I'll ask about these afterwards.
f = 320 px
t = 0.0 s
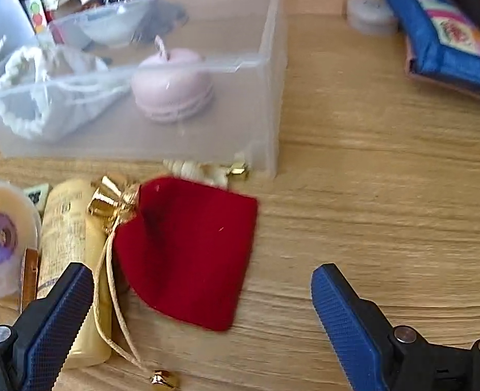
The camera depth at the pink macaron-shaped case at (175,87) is 0.156 m.
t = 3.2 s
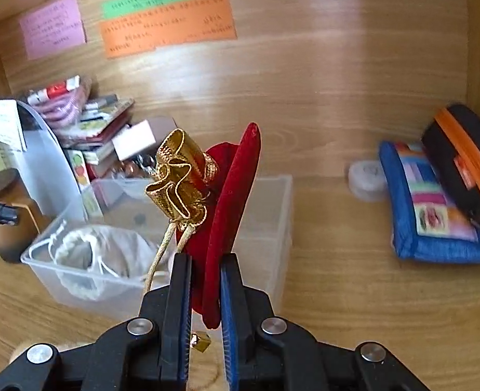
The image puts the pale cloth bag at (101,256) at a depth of 0.276 m.
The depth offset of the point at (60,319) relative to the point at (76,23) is -0.114 m.
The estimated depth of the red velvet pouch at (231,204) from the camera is 0.113 m.
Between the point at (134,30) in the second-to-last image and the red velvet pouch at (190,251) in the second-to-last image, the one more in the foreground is the red velvet pouch at (190,251) in the second-to-last image.
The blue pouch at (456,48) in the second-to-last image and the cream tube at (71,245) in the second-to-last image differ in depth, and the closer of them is the cream tube.
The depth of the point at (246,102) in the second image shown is 0.437 m.
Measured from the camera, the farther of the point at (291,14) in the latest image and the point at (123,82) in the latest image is the point at (123,82) in the latest image.
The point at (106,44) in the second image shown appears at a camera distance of 0.424 m.
